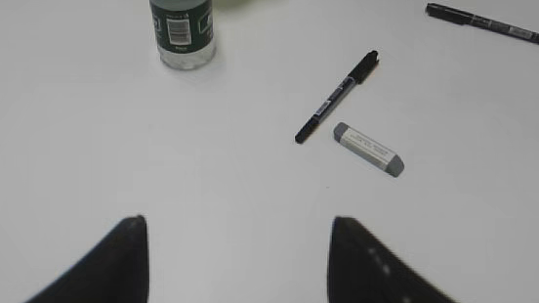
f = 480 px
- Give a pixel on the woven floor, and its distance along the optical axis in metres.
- I can't tell, because I don't see any woven floor.
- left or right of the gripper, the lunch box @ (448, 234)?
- I can't spot any lunch box.
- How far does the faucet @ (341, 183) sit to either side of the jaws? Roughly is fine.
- I can't see the faucet here.
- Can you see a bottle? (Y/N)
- Y.
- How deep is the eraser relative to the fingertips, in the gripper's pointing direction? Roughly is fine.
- 0.28 metres more.
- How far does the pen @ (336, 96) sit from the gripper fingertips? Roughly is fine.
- The pen @ (336, 96) is 0.36 metres away.
